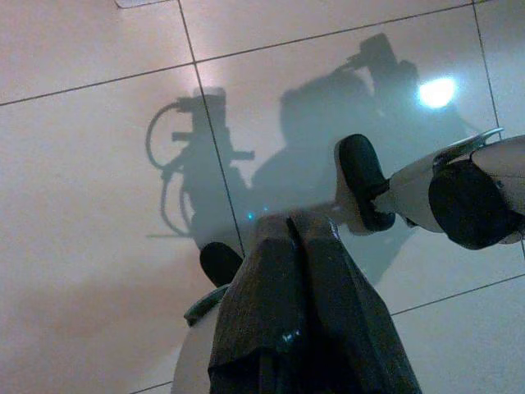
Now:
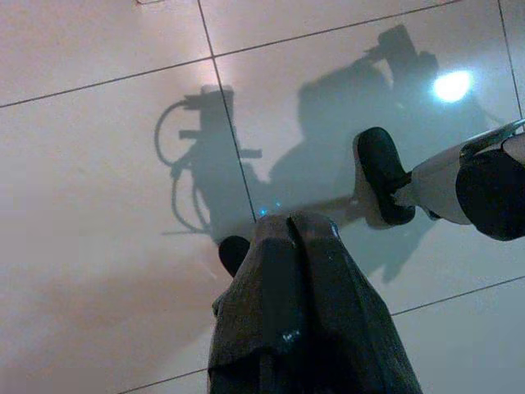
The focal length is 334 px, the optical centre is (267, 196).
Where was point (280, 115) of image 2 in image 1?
[263, 121]
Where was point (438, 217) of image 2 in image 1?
[414, 224]
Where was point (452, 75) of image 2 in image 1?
[431, 85]
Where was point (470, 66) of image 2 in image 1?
[448, 76]
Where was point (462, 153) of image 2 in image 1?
[435, 162]
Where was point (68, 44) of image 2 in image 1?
[46, 47]
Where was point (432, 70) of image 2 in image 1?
[412, 78]
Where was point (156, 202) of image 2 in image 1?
[136, 208]
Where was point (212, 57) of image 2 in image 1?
[194, 62]
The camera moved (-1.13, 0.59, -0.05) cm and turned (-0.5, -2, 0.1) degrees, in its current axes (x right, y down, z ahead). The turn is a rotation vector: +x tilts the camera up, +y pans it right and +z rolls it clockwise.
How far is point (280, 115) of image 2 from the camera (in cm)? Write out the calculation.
In image 1: (263, 121)
Lens distortion: small
Without the rotation = (263, 121) rotated by (0.5, 2, -0.1) degrees = (275, 118)
Parallax in x = 275 − 280 = -5 px, too small to triangulate
Depth ≈ 61.6 cm
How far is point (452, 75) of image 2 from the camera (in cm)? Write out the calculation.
In image 1: (431, 85)
Lens distortion: small
Without the rotation = (431, 85) rotated by (0.5, 2, -0.1) degrees = (446, 79)
Parallax in x = 446 − 452 = -6 px, too small to triangulate
Depth ≈ 64.1 cm
